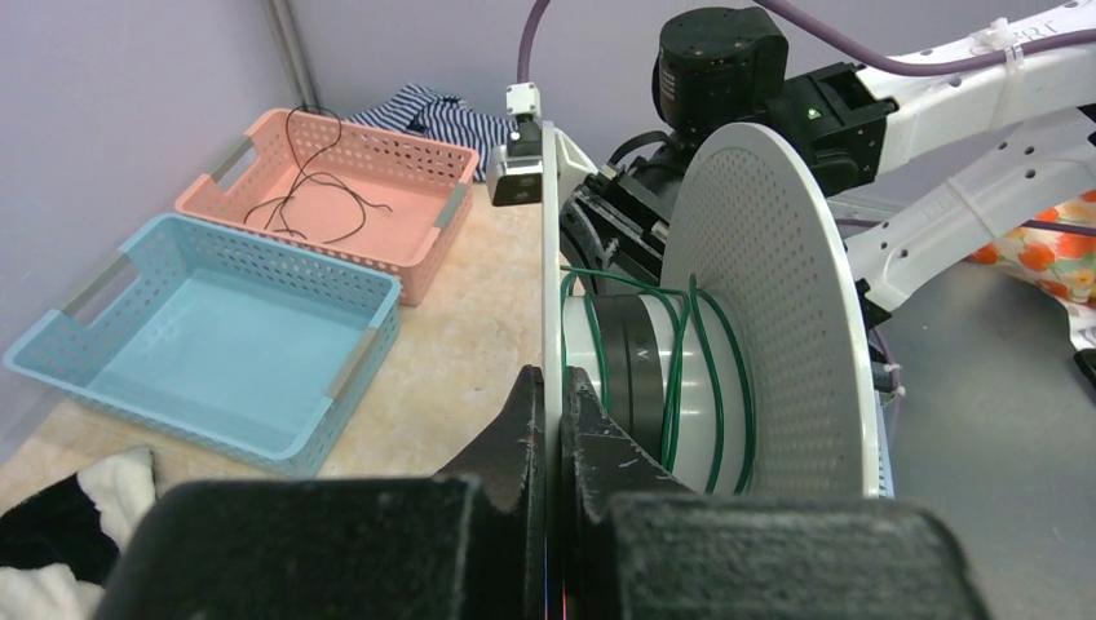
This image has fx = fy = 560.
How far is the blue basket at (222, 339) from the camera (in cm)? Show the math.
Real size ≈ 29.6 cm
Edges: (87, 287), (366, 386)
Size in the image = sqrt((366 - 87)^2 + (386 - 287)^2) = 296 px
Depth = focal length * real size / size in the image = 560 * 29.6 / 296 = 56.0 cm
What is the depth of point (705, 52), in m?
0.306
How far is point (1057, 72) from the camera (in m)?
0.344
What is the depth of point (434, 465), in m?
0.544
